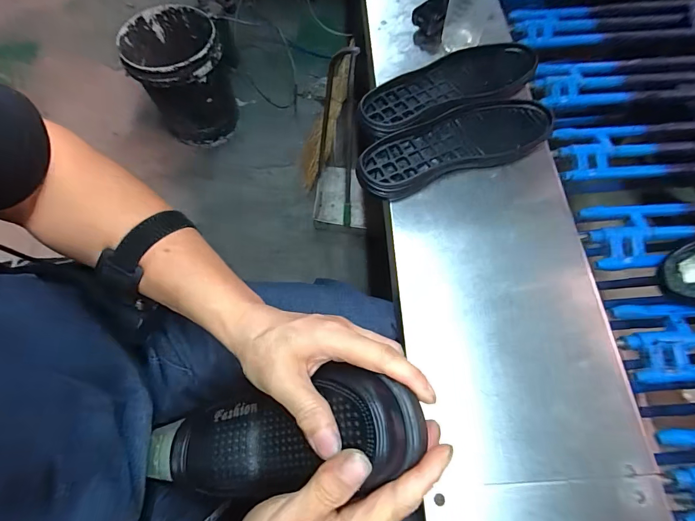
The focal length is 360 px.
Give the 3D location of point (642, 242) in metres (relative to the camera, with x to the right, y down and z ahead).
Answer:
(0.400, -0.025, 0.487)

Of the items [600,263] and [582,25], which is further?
[582,25]

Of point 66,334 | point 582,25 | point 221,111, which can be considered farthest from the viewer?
point 221,111

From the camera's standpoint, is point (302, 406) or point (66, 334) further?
point (66, 334)

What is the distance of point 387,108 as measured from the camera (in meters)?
0.529

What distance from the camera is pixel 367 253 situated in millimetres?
1248

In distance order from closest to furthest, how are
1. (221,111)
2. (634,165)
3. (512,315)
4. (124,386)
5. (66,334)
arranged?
(66,334)
(124,386)
(512,315)
(634,165)
(221,111)

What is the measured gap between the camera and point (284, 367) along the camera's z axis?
0.797 ft

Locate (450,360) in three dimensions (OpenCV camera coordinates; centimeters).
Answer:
(11.5, 11.2, 40.2)

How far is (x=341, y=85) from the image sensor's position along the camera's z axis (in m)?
1.239

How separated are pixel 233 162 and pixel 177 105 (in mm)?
280

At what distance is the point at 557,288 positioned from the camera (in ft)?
1.399

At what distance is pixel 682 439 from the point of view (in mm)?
399

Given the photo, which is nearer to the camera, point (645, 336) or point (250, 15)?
point (645, 336)

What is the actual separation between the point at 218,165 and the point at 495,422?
1.415m

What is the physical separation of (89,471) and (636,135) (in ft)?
2.505

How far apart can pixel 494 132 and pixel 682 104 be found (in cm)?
33.8

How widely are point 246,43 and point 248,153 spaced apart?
503mm

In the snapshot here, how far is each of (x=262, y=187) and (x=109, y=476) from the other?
4.191 ft

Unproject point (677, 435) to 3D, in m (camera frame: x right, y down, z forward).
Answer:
(0.369, 0.196, 0.403)

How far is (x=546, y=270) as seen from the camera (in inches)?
17.17

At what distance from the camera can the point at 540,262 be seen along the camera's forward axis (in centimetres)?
44.0

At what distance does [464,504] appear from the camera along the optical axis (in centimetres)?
34.6
